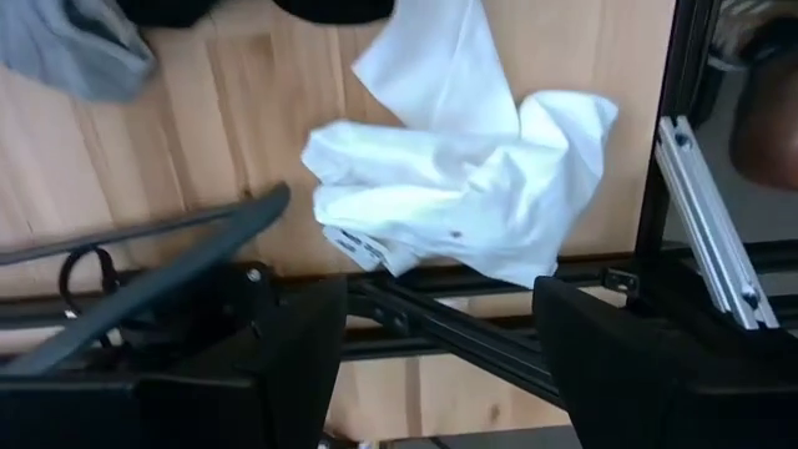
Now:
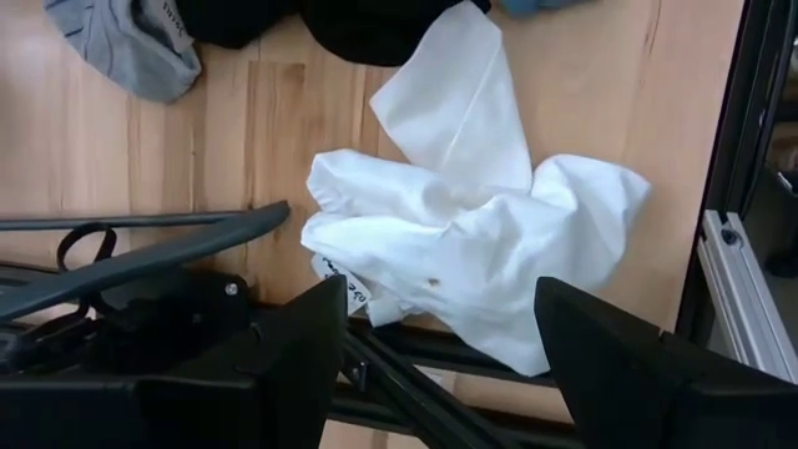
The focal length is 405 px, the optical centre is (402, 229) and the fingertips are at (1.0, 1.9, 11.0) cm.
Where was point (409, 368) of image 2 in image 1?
[435, 305]
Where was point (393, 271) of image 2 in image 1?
[414, 231]
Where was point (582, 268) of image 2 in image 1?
[575, 198]
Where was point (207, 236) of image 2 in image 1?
[216, 241]
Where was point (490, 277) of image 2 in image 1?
[506, 222]
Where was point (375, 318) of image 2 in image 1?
[395, 269]
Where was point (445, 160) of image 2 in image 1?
[436, 116]
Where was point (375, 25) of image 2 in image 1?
out of view
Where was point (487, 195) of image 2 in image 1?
[487, 148]
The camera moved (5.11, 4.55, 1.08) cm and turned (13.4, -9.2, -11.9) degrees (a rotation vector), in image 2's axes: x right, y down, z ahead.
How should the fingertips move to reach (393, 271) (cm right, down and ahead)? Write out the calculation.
Match in image 1: (414, 231)
Lens distortion: small
Without the rotation = (414, 231) rotated by (-13.4, 9.2, 11.9) degrees = (470, 338)
Shift in x = 470 - 393 = 77 px
Pixels from centre = 470 - 402 = 68 px
Depth = (focal length * move right - pixels from centre * move ahead) / shift = (405 * 5.11 - 68 * 1.08) / 77 = (2069.55 - 73.44) / 77 = 1996.11 / 77 = 25.9 cm
Right of the camera = (x - centre x) * depth / focal length = (393 - 402) * 25.9 / 405 = -0.6 cm
Down from the camera = (y - centre y) * depth / focal length = (271 - 229) * 25.9 / 405 = 2.7 cm
From the fingertips = (right, down, depth) - fingertips = (-0.6, 2.7, 25.9) - (1.0, 1.9, 11.0) = (-1.6, 0.8, 14.9) cm
Between the fingers? no
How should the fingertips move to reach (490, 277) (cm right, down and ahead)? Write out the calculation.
Match in image 1: (506, 222)
Lens distortion: small
Without the rotation = (506, 222) rotated by (-13.4, 9.2, 11.9) degrees = (572, 351)
Shift in x = 572 - 490 = 82 px
Pixels from centre = 572 - 402 = 170 px
Depth = (focal length * move right - pixels from centre * move ahead) / shift = (405 * 5.11 - 170 * 1.08) / 82 = (2069.55 - 183.6) / 82 = 1885.95 / 82 = 23.0 cm
Right of the camera = (x - centre x) * depth / focal length = (490 - 402) * 23.0 / 405 = 5.0 cm
Down from the camera = (y - centre y) * depth / focal length = (277 - 229) * 23.0 / 405 = 2.7 cm
From the fingertips = (right, down, depth) - fingertips = (5.0, 2.7, 23.0) - (1.0, 1.9, 11.0) = (4.0, 0.8, 12.0) cm
Between the fingers? no
